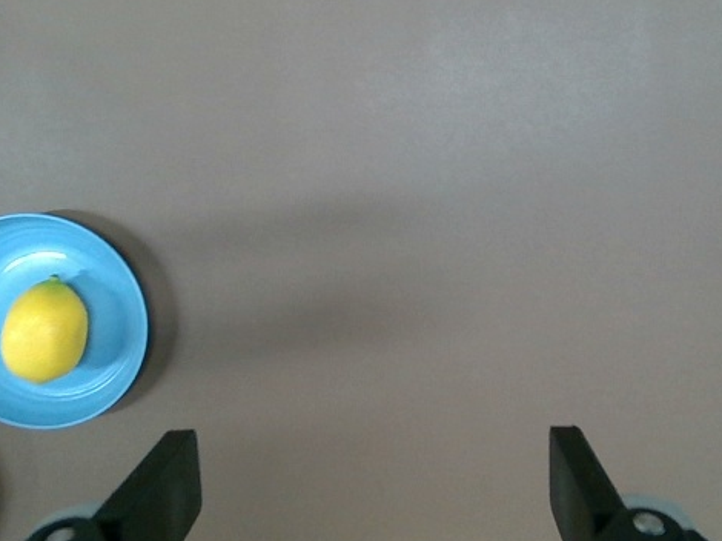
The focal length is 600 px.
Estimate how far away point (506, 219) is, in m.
0.539
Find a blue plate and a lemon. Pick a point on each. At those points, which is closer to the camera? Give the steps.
Blue plate: pixel (94, 283), depth ≈ 54.1 cm
Lemon: pixel (45, 329), depth ≈ 48.9 cm
Depths: 48.9 < 54.1
Answer: lemon
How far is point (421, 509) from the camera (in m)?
0.575
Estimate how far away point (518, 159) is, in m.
0.533
